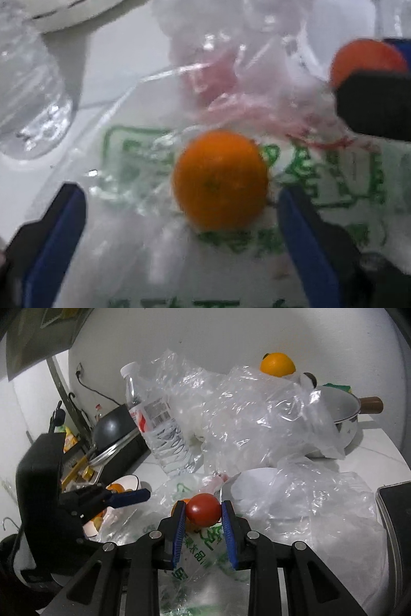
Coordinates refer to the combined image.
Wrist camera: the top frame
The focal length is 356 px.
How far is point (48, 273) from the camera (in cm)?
7.8
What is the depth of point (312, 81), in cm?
13.0
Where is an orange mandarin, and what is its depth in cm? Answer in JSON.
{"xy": [220, 180], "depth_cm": 13.0}
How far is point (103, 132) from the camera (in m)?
0.160
